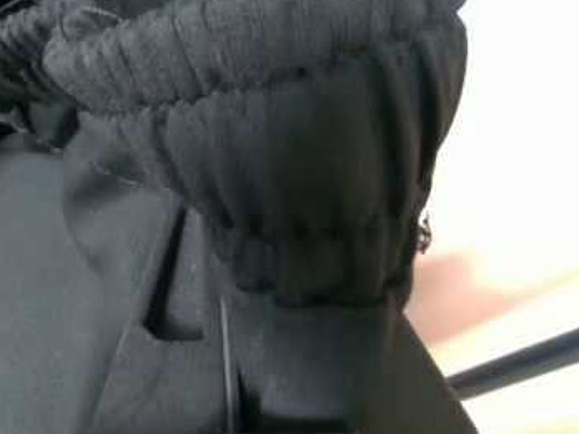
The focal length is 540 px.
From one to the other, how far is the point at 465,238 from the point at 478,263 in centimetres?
4.1

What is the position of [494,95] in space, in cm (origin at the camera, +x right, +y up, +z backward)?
(21.3, 12.8, -59.7)

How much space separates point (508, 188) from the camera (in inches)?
25.55

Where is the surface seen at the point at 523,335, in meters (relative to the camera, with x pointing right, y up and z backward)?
(0.232, -0.119, -0.584)

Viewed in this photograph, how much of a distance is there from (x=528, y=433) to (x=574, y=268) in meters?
0.22

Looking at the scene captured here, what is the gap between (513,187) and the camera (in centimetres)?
64.5

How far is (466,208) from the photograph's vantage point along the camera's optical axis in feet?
2.23

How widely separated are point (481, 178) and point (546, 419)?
282 millimetres

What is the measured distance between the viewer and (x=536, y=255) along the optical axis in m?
0.61

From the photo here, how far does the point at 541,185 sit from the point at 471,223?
90 millimetres

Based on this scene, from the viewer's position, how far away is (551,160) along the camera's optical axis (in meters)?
0.61

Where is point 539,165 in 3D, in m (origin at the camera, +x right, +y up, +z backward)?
(0.266, 0.056, -0.620)

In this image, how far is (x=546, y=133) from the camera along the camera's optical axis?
601 mm

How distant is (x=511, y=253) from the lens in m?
0.63

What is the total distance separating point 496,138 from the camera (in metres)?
0.62

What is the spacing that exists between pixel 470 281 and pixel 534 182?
13.4cm

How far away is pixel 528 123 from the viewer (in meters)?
0.60
